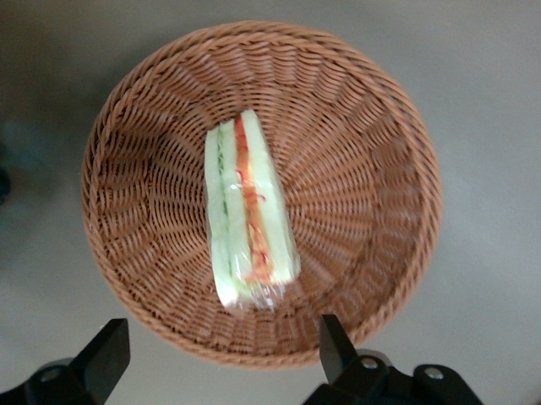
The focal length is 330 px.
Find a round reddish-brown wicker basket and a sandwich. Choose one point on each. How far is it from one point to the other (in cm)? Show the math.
Round reddish-brown wicker basket: pixel (355, 153), depth ≈ 29.2 cm
Sandwich: pixel (248, 216), depth ≈ 21.8 cm
Difference across the image ≈ 10.5 cm
Depth difference = 29.2 − 21.8 = 7.4 cm
Straight-line distance = √(difference across the image² + depth difference²) = √(10.5² + 7.4²) = 12.8 cm
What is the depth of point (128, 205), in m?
0.296
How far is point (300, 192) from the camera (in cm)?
30.2
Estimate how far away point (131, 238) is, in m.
0.301
